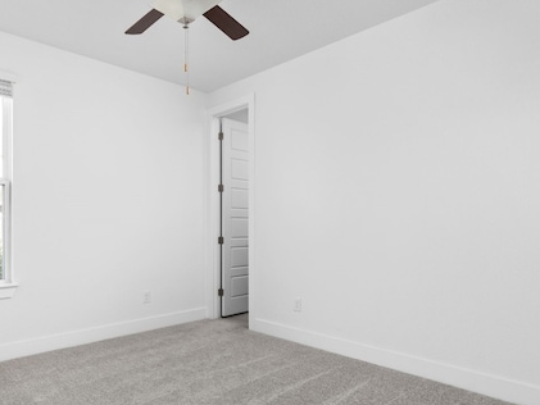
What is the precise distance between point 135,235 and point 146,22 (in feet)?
7.13

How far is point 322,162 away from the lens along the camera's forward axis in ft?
12.0

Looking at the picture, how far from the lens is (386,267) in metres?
3.21

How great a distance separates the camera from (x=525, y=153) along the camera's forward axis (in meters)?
2.65

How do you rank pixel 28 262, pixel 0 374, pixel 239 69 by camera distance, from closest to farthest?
pixel 0 374, pixel 28 262, pixel 239 69

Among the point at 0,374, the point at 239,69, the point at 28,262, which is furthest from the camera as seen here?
the point at 239,69

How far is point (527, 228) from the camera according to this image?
103 inches

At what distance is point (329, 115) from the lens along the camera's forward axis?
3621 mm

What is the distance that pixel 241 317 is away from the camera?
4.74 meters

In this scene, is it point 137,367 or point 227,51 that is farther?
point 227,51

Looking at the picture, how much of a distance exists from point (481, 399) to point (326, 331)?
48.5 inches

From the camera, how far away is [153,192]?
414cm

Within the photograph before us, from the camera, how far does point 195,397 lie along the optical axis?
2.45 metres

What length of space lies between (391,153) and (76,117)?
2748mm

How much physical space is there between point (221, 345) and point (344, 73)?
2605 mm

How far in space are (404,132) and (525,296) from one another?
1.34 meters

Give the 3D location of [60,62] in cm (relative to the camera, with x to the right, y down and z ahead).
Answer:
(-187, -125, 341)

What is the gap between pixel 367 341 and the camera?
10.8ft

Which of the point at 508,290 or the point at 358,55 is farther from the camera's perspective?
the point at 358,55

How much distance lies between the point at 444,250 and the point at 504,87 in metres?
1.11

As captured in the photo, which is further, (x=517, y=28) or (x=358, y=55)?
(x=358, y=55)

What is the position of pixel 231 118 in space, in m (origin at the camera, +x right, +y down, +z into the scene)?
(-0.48, -1.01, 4.85)

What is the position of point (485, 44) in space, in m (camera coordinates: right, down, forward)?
(1.37, -1.02, 2.80)
